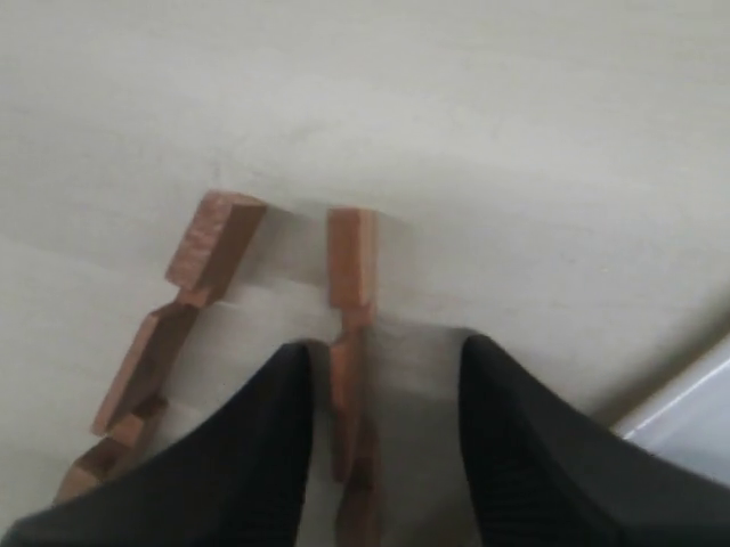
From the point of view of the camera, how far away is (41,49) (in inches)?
4.83

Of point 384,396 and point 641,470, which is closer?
point 641,470

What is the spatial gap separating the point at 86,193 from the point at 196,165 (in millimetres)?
25

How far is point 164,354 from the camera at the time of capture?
0.116 metres

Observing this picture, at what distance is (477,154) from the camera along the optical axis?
11.9 cm

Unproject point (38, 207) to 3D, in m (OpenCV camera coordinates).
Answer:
(-0.072, -0.009, 0.125)

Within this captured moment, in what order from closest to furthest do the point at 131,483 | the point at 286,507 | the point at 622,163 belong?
the point at 131,483 → the point at 286,507 → the point at 622,163

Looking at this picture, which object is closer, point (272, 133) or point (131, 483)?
point (131, 483)

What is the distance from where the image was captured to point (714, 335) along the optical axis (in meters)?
0.118

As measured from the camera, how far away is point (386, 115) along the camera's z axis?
0.120m

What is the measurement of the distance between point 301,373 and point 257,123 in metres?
0.054

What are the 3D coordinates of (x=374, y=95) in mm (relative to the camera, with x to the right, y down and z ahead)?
(2, -33, 119)

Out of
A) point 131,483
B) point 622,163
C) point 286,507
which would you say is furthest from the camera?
point 622,163

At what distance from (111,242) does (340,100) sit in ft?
0.194

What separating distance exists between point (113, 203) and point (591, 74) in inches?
4.14

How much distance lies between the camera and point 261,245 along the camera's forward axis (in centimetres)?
12.3

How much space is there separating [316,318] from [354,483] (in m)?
0.037

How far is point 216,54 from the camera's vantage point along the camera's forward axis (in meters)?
0.121

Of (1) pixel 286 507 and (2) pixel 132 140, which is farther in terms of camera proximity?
(2) pixel 132 140

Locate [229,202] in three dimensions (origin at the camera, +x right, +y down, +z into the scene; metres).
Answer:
(-0.023, -0.008, 0.098)

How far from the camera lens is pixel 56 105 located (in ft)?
0.405

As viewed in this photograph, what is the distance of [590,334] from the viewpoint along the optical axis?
4.72 inches

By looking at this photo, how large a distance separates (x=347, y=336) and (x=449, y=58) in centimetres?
6.2
